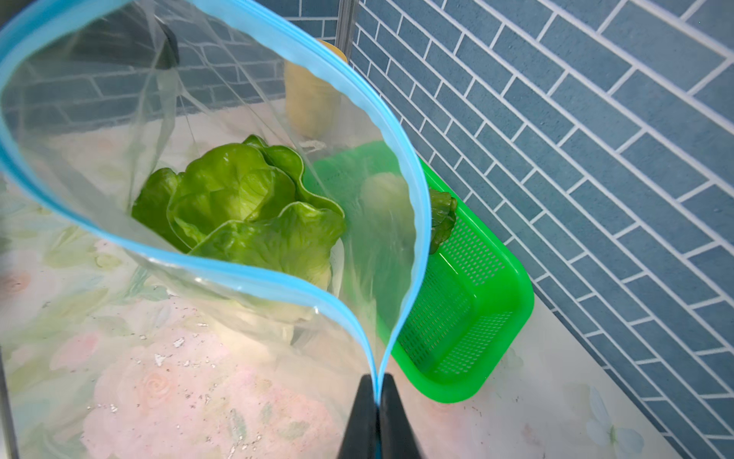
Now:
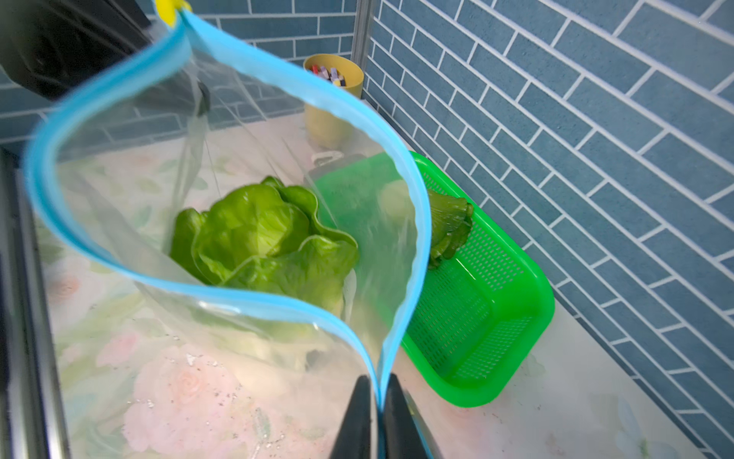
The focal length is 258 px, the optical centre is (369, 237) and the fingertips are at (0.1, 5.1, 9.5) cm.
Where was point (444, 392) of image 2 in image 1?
[425, 388]
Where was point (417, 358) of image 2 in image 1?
[398, 353]
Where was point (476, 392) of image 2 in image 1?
[457, 387]
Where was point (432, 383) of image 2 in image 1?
[413, 380]
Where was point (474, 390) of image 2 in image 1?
[455, 385]
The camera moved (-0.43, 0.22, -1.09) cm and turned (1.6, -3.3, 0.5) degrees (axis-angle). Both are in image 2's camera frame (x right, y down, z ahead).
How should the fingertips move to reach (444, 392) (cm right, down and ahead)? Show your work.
Match in image 1: (425, 388)
Lens distortion: small
Without the rotation = (425, 388) rotated by (-1.6, 3.3, -0.5) degrees = (443, 400)
Parallax in y = 400 − 392 = 8 px, too small to triangulate
Estimated depth ≈ 30.4 cm
Right of the camera ≈ 8.7 cm
Down from the camera ≈ 16.9 cm
Offset = (right, down, depth) − fingertips = (8.7, 16.9, 30.4) − (0.1, 5.1, 9.5) = (8.6, 11.8, 20.9) cm
If I closed now, would that point be between the fingertips? no
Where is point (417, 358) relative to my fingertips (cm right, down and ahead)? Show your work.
Match in image 1: (398, 353)
Lens distortion: small
Without the rotation = (398, 353) rotated by (-1.6, 3.3, -0.5) degrees = (415, 362)
Parallax in y = 362 − 358 = 4 px, too small to triangulate
Estimated depth ≈ 32.0 cm
Right of the camera ≈ 5.9 cm
Down from the camera ≈ 13.9 cm
Offset = (right, down, depth) − fingertips = (5.9, 13.9, 32.0) − (0.1, 5.1, 9.5) = (5.8, 8.8, 22.5) cm
If I closed now, would that point be between the fingertips? no
